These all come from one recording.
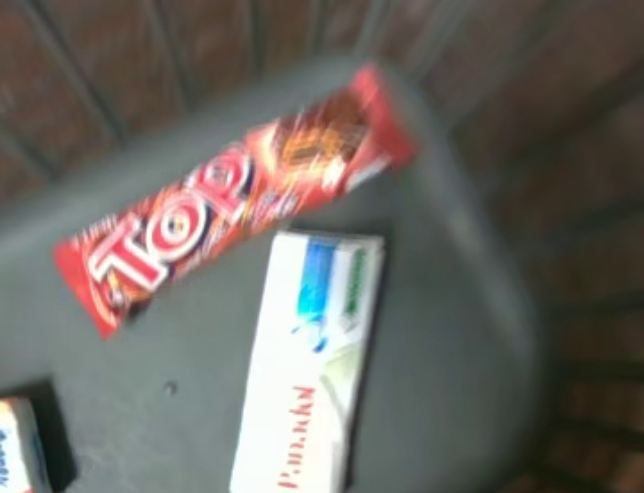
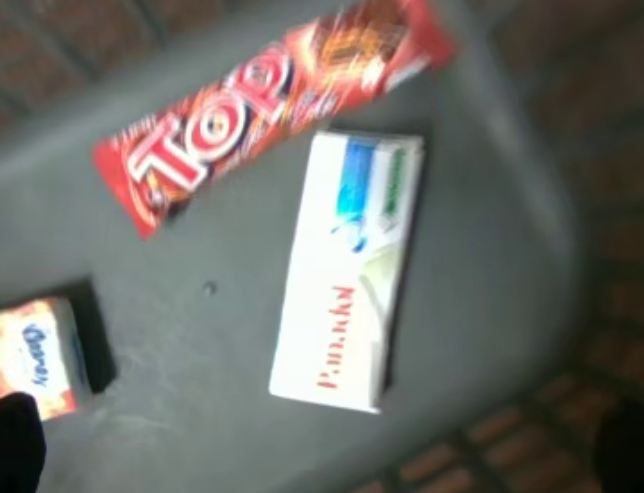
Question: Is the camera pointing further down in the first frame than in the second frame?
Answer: no

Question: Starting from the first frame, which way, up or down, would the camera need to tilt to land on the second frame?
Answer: down

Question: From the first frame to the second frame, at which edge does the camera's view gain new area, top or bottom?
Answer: bottom

